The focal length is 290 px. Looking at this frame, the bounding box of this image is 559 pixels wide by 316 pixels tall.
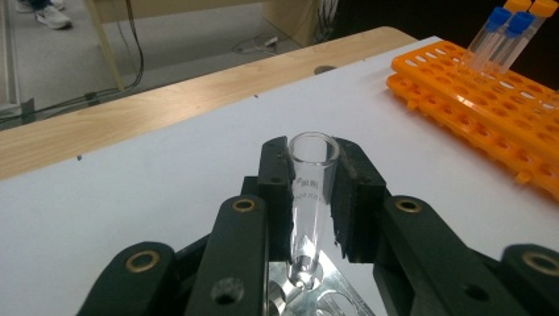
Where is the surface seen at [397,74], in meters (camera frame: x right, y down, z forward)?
(0.157, -0.111, 0.378)

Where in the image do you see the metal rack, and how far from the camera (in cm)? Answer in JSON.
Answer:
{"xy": [317, 299], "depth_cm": 12.8}

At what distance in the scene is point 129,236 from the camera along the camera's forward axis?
8.70 inches

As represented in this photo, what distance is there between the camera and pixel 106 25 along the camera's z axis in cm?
126.9

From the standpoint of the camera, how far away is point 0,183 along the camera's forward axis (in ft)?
0.80

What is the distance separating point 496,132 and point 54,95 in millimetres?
1737

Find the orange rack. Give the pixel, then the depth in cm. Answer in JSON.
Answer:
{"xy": [488, 111], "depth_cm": 29.4}

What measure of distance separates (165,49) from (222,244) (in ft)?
6.31

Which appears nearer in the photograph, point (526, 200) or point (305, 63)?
point (526, 200)

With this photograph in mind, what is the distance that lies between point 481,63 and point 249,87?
28.2 cm

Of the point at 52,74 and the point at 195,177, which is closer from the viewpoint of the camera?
the point at 195,177

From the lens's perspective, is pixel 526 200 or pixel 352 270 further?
pixel 526 200

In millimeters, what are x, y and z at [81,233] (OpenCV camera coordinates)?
(-153, 58, 219)

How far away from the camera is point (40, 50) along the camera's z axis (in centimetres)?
164.9

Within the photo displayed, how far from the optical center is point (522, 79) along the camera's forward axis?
0.35m

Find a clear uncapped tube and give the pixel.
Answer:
(309, 191)

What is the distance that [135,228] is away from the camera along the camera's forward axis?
22.6cm

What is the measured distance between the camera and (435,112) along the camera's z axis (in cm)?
33.5

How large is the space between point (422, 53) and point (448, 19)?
89.4 cm

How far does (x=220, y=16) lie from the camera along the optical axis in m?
2.13
